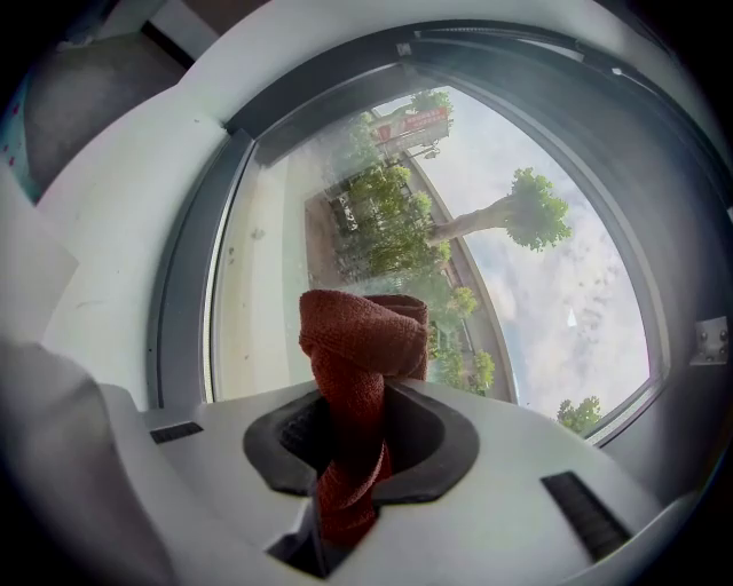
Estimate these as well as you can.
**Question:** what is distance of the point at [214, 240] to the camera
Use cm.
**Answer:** 29.2cm

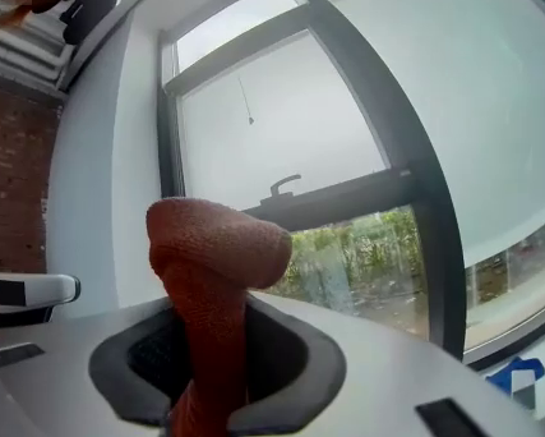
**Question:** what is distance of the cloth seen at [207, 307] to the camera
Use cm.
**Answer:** 7.7cm

